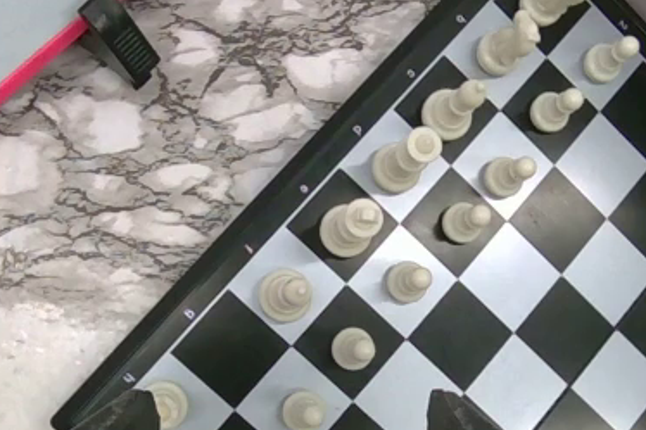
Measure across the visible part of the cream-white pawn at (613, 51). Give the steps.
Real size ≈ 2.2 cm
Endpoints: (588, 77), (628, 36)
Size in the image = √((628 - 588)² + (77 - 36)²) = 57 px
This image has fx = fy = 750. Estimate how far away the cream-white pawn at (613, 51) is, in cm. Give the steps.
Depth = focal length · real size / size in the image = 750 · 2.2 / 57 = 28.9 cm
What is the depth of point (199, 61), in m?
0.295
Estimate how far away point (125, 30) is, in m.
0.257
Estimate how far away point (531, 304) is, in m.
0.301
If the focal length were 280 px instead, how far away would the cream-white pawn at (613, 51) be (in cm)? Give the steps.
Depth = focal length · real size / size in the image = 280 · 2.2 / 57 = 10.8 cm
